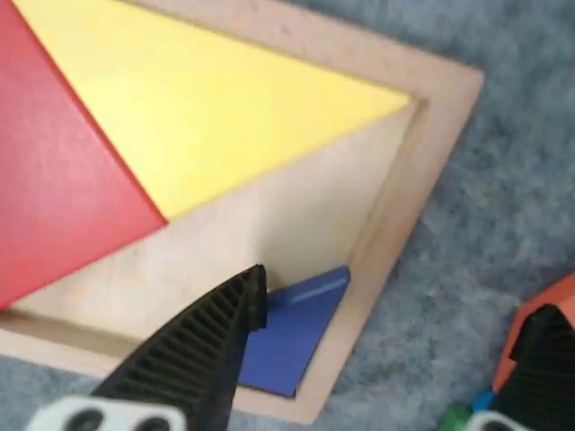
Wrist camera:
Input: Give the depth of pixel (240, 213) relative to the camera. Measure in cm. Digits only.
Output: 11.5
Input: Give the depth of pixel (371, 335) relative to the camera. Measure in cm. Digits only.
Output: 13.4
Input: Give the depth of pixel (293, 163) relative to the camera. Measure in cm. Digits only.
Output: 10.9
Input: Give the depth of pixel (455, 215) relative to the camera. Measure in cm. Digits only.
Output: 11.7
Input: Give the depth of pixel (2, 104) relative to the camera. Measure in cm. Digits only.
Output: 9.5
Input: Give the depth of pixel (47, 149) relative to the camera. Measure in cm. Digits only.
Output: 10.0
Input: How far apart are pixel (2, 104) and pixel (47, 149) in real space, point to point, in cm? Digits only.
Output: 1.4
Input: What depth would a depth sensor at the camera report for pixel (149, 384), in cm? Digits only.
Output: 8.0
